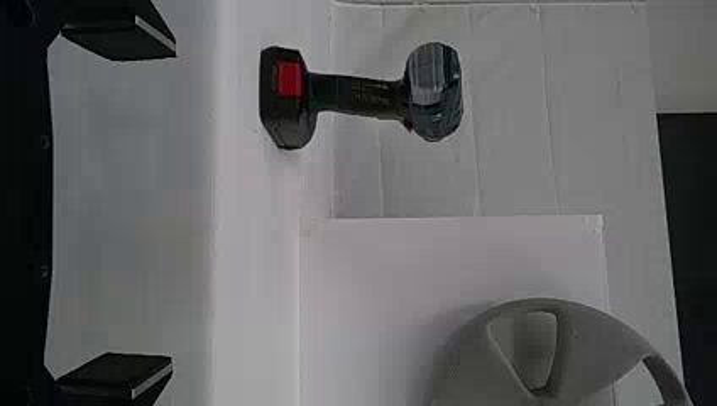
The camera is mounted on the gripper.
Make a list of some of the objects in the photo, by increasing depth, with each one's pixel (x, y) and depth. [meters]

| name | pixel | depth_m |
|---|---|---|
| cordless drill | [426, 100] | 0.278 |
| gray plastic chair | [594, 349] | 0.397 |
| white board | [377, 298] | 0.468 |
| white board | [560, 109] | 1.093 |

